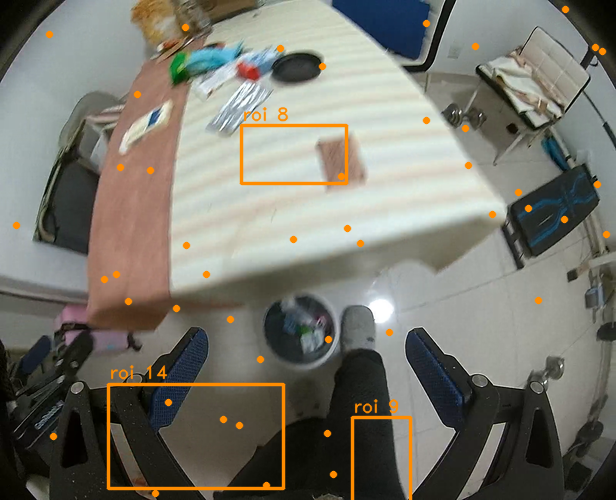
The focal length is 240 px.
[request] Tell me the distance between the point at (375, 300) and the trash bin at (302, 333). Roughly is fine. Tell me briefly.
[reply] Around 33 centimetres.
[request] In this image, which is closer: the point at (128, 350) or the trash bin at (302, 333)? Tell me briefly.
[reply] Should be the trash bin at (302, 333).
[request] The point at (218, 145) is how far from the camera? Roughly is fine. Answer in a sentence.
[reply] It's roughly 31 centimetres from the lens.
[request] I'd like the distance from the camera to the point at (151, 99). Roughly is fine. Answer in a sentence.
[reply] It's about 41 centimetres away.
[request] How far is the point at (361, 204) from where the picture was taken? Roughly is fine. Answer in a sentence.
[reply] That's 26 centimetres.
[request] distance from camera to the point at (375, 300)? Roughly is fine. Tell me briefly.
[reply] Estimated at 92 centimetres.
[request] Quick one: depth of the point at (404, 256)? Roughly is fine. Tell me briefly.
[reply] About 34 centimetres from the camera.
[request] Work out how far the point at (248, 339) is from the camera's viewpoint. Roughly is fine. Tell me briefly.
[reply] 97 centimetres, roughly.
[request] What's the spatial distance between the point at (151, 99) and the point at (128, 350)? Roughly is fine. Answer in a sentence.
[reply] It comes to 134 centimetres.
